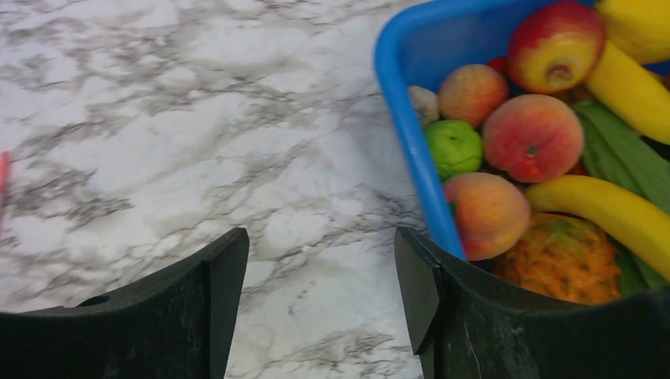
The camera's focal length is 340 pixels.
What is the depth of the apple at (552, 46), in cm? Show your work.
Real size ≈ 6.7 cm
Edges: (517, 28), (594, 67)
Apparent size = sqrt((594 - 517)^2 + (67 - 28)^2) = 86 px
Depth = focal length * real size / apparent size = 340 * 6.7 / 86 = 26.5 cm
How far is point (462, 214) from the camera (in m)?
0.26
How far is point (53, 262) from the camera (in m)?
0.35
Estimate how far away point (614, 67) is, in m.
0.29
